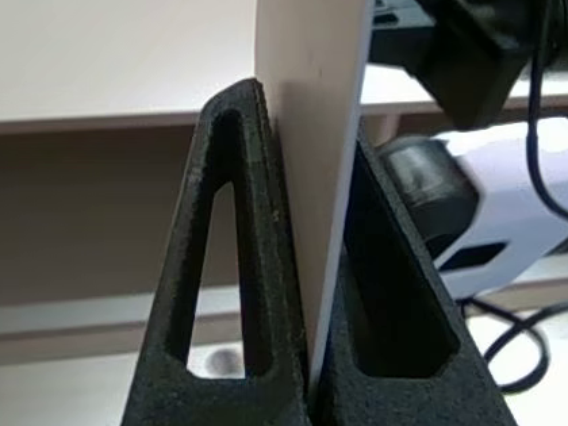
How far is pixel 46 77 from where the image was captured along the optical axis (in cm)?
108.7

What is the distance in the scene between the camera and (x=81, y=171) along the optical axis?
1.511m

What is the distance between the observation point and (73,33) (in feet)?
3.854

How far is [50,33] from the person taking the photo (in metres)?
1.163

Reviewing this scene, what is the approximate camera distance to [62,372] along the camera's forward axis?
50.14 inches

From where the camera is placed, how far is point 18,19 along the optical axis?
1167 mm

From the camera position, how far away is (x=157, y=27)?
1.230 meters
